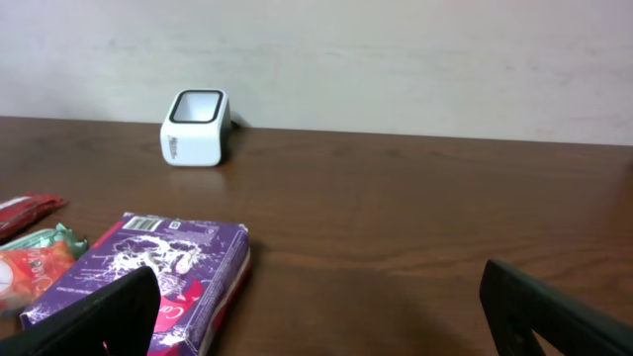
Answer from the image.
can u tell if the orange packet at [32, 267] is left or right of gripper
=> Left
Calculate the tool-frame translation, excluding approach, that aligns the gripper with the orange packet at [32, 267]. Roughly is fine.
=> 22cm to the left, 10cm down
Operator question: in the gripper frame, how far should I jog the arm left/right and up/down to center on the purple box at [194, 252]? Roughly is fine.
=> 9cm to the left, 9cm down
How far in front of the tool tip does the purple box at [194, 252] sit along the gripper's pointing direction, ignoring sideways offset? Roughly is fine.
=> 13cm
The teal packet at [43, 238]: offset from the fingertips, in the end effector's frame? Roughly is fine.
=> 26cm to the left, 11cm down, 17cm forward
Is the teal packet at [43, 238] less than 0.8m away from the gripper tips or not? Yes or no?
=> Yes
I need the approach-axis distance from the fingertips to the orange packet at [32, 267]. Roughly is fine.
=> 13cm
